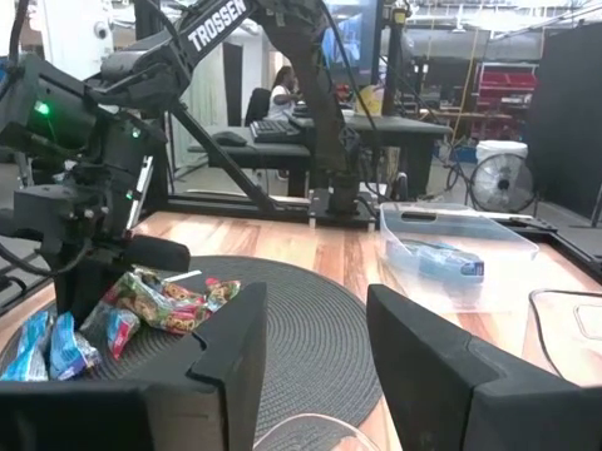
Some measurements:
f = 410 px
- Can you tell how far the point at (87, 283) is from the camera, in centimetres? No need to be exact.
= 36
- Is distance camera to the point at (330, 382) smaller than 18 cm? Answer yes or no.
= No.
- Give me the range from the camera to the point at (588, 139). Use centimetres. No need to be exact.
= 352
- Say how far the point at (87, 283) is from the point at (592, 25). Use centimetres. No need to be exact.
= 433
- Let me know the depth of the point at (284, 142). Use centimetres. No need to be exact.
= 130
